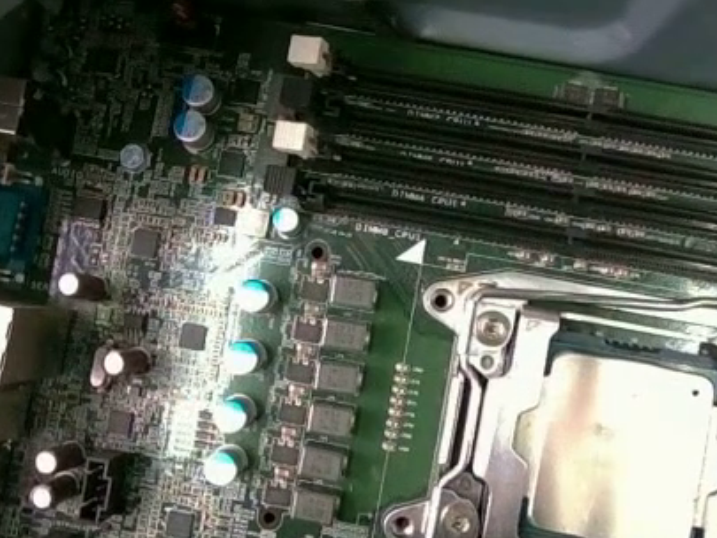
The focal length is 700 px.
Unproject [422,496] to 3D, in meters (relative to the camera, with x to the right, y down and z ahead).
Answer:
(0.016, 0.055, 0.169)

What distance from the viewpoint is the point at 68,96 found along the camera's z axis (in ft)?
0.592

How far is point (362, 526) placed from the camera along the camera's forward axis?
16.9 centimetres

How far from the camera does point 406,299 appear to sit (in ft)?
0.566

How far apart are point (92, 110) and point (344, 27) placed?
6.7cm

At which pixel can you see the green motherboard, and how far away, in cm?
[147,388], 17.4 cm

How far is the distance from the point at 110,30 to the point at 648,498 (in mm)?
175

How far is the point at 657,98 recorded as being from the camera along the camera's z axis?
0.173m

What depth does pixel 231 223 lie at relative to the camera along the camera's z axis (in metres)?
0.175

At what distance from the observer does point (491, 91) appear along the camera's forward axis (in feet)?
0.561

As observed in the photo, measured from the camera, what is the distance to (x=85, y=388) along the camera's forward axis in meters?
0.175

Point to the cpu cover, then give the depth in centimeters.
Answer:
[491,459], 16.3 centimeters

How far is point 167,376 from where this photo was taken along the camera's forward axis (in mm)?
174

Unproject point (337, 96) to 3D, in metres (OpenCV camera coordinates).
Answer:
(-0.005, -0.040, 0.164)

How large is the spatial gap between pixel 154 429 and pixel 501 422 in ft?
0.278

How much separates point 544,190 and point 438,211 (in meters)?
0.026
